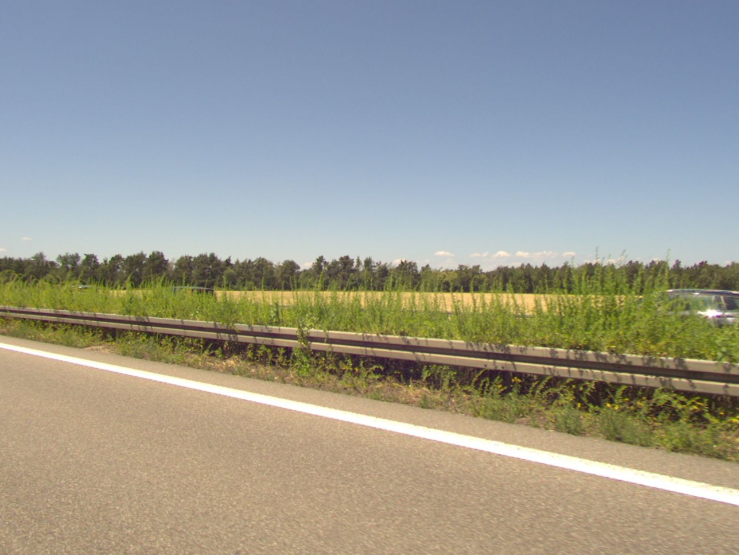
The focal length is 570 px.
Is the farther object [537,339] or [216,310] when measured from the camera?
[216,310]

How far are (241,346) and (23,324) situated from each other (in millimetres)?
9609

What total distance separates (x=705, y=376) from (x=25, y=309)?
16171 mm

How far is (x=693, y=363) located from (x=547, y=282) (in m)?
1.91

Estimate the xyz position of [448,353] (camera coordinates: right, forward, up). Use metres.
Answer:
(0.96, 7.06, -0.90)

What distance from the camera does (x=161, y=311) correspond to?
1150 centimetres

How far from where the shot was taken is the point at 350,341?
8082 mm

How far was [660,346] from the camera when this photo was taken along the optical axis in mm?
5536

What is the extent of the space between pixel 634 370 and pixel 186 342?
8536 mm

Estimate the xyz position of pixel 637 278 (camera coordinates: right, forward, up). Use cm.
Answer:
(277, 604, -1)

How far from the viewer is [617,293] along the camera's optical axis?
6.61 meters

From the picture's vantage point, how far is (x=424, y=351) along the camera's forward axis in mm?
7354

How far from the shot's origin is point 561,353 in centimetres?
611

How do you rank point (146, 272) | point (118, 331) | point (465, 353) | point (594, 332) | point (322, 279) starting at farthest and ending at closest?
point (118, 331)
point (146, 272)
point (322, 279)
point (465, 353)
point (594, 332)

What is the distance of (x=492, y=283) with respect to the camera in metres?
7.42

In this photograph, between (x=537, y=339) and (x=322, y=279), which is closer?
(x=537, y=339)

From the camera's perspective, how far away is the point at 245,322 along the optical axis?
931cm

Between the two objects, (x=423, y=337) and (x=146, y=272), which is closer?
(x=423, y=337)

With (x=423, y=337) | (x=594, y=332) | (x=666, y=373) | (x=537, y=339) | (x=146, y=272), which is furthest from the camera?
(x=146, y=272)

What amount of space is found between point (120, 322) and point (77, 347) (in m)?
1.08

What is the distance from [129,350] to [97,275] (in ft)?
13.2

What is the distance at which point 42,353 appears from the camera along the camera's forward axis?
11.3m

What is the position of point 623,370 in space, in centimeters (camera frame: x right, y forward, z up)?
(252, 580, -90)
